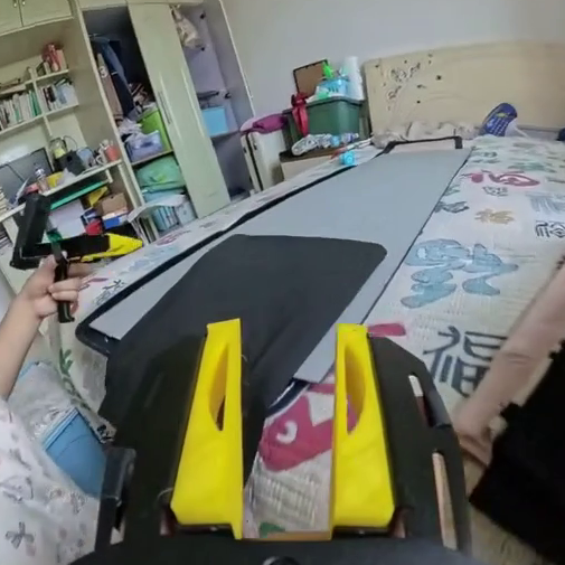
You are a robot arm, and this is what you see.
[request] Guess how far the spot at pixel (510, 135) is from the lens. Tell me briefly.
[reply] 1.5 metres.
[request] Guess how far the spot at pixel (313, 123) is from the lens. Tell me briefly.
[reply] 2.2 metres.
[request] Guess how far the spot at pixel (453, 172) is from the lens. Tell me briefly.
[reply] 0.8 metres.
